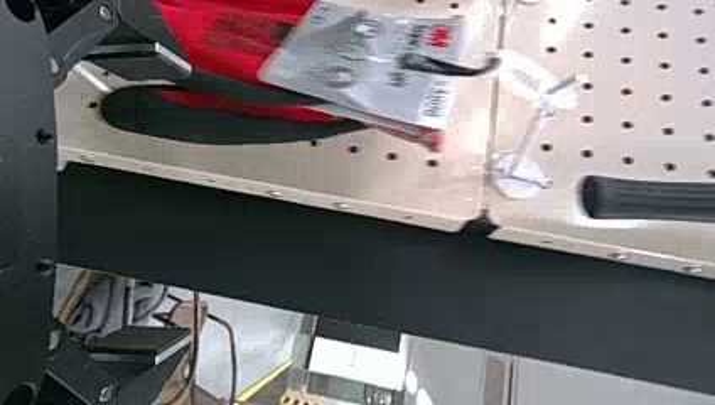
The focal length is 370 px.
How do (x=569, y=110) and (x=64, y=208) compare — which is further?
(x=64, y=208)

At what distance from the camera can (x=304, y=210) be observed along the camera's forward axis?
0.945 ft

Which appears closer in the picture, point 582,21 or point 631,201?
point 631,201

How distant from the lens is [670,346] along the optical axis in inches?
10.08

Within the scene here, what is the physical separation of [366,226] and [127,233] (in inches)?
7.76

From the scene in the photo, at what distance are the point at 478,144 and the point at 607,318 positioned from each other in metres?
0.156

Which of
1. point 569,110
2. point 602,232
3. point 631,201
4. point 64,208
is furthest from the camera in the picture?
point 64,208

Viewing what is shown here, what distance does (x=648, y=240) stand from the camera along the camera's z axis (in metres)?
0.241

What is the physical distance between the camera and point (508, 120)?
268 millimetres

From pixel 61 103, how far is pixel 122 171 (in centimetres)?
6.4

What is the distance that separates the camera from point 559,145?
26.2 centimetres

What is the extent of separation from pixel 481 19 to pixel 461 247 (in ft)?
0.612

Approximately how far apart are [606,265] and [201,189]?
0.319m

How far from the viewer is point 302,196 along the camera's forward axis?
0.842 ft

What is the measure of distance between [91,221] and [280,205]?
6.38 inches

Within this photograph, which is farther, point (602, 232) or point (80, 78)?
point (80, 78)

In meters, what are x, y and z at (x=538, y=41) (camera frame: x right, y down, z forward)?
(0.140, -0.127, 0.290)

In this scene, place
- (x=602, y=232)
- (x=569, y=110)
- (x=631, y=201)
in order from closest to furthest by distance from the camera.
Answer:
(x=631, y=201) < (x=602, y=232) < (x=569, y=110)

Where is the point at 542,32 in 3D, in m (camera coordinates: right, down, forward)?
(0.144, -0.135, 0.293)

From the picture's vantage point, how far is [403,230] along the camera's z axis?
280mm

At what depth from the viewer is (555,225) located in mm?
243

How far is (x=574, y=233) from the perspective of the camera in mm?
241

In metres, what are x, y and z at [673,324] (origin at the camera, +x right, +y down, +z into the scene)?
(0.222, 0.089, 0.259)
